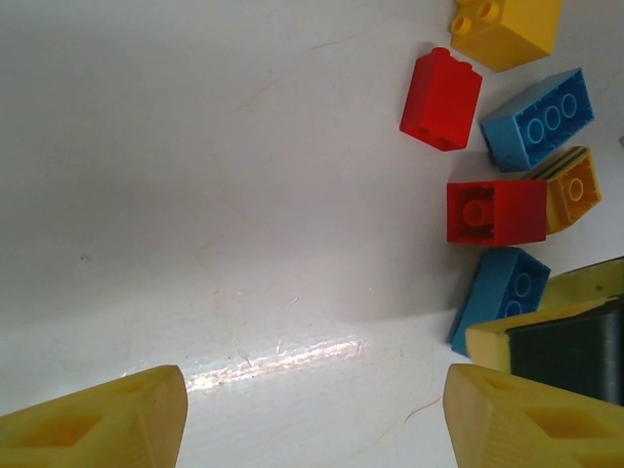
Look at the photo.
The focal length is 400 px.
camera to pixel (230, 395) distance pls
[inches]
6.7in.

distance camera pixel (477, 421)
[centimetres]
7.7cm.

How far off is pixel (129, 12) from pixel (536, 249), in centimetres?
25.1cm.

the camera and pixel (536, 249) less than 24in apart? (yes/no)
Yes.

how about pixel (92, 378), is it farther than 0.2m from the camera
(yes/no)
No.

